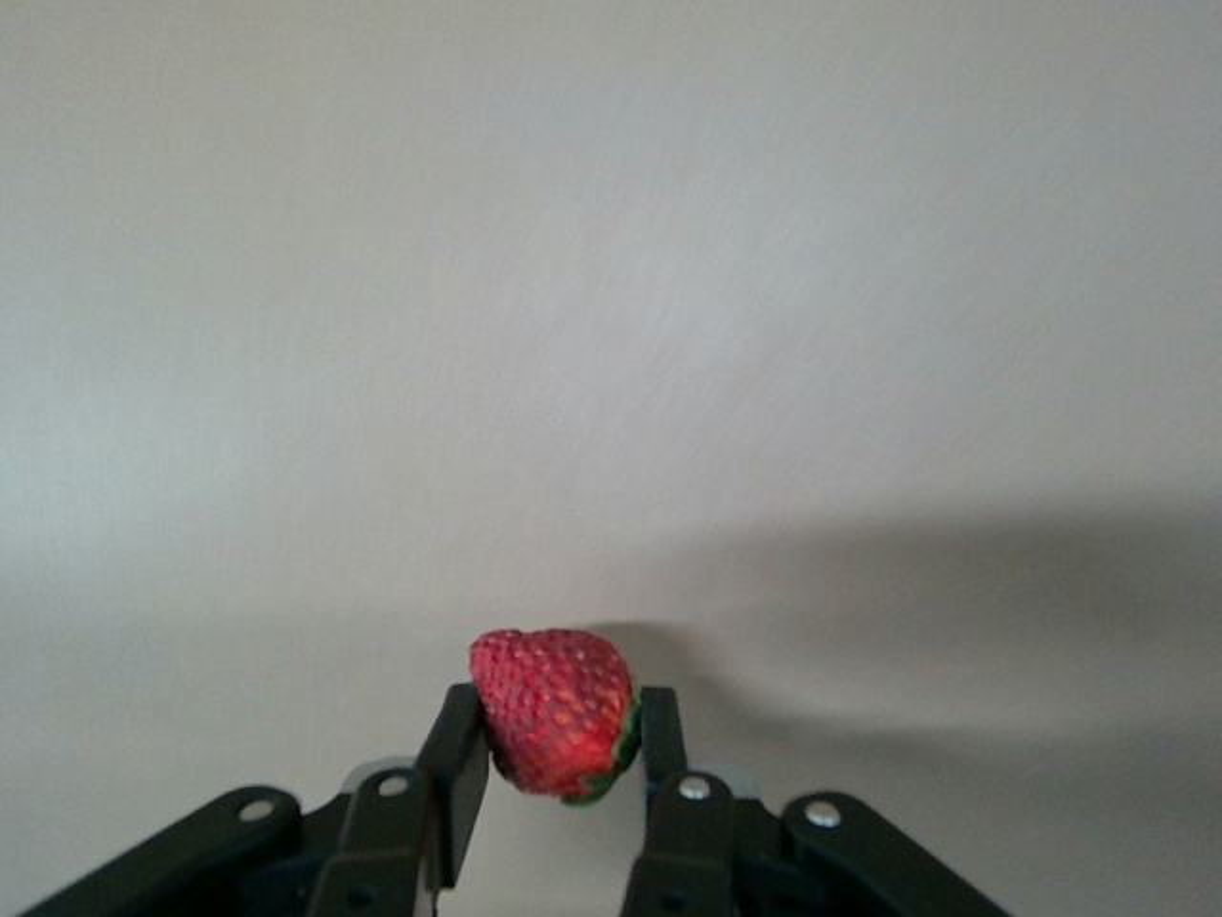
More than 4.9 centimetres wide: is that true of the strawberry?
No.
